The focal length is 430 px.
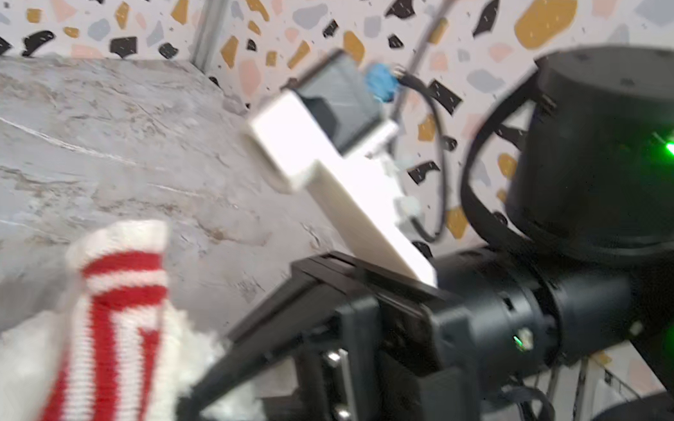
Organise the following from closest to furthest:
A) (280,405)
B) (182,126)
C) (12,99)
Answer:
(280,405), (12,99), (182,126)

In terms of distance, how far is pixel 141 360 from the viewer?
0.139 metres

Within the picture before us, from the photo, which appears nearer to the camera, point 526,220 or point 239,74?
point 526,220

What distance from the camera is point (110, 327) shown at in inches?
5.42

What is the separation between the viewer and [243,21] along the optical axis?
2.593 ft

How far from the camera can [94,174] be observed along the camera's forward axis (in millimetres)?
416

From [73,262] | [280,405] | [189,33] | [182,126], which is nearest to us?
[73,262]

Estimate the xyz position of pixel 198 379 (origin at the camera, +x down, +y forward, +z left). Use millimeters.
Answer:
(60, 154, 52)

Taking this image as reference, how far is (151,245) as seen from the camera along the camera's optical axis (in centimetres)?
16.3

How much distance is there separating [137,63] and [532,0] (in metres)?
0.568

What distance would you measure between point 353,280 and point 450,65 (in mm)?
564

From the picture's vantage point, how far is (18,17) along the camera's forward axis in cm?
52.0

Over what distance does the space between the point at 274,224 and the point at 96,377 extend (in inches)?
15.45

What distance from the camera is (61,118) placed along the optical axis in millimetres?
459

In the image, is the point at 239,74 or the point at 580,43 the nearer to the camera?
the point at 580,43

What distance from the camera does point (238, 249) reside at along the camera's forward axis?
0.449 meters

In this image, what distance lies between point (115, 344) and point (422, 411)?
0.103 meters

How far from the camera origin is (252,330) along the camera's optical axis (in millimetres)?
172

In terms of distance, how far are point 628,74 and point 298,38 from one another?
0.643 m

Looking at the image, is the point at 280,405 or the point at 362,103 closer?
the point at 362,103

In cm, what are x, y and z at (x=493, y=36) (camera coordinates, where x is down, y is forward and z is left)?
(-21.8, 65.1, -19.9)

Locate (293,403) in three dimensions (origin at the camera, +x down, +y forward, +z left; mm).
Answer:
(79, 188, 20)

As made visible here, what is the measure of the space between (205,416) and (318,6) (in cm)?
69.5
